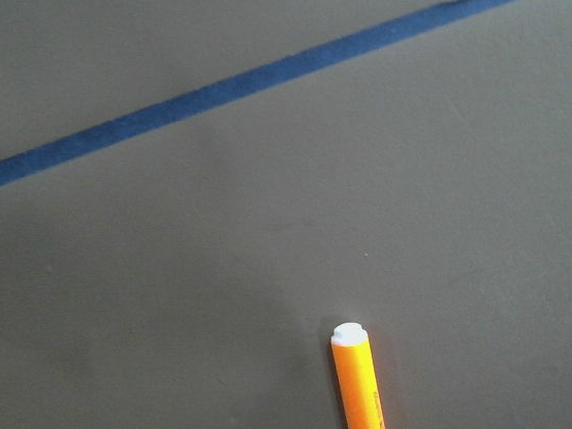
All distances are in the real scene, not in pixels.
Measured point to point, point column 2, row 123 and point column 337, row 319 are 165 mm apart.
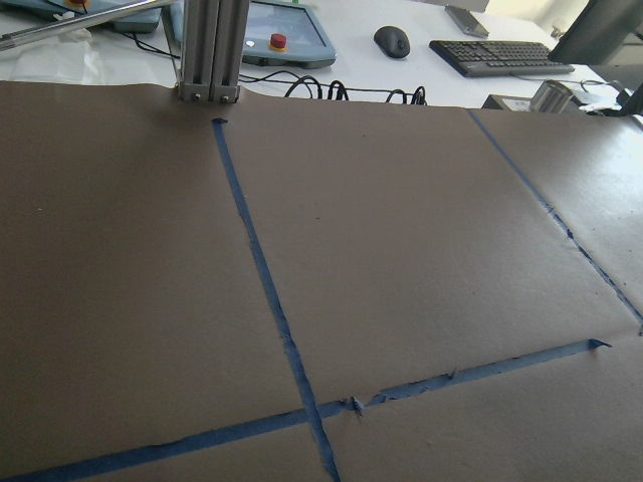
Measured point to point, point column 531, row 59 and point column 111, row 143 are 1104 mm apart.
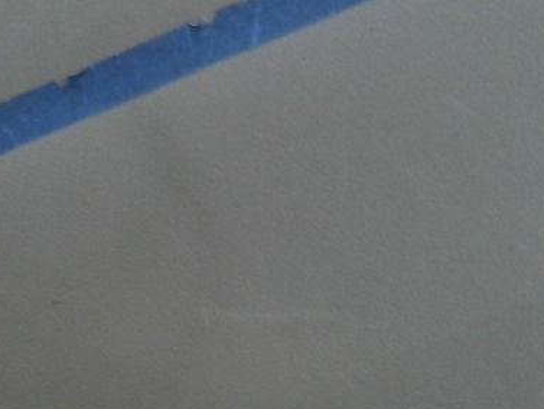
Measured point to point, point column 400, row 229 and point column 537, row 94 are 41 mm apart.
